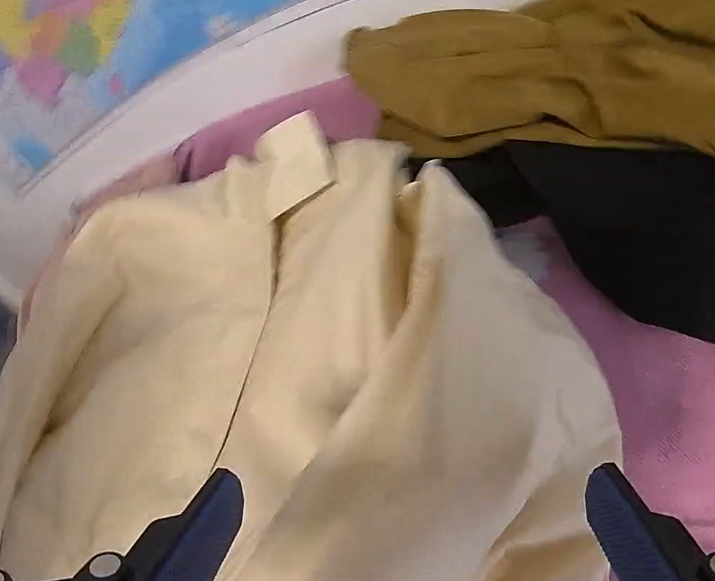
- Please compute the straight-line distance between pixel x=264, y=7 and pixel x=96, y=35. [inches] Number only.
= 9.4
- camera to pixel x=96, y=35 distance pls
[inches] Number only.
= 16.9
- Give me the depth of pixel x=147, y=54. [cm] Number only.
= 44.3
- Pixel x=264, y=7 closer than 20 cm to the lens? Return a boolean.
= false
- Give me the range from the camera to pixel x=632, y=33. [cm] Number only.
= 18.2
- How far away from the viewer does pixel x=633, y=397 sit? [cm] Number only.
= 16.3
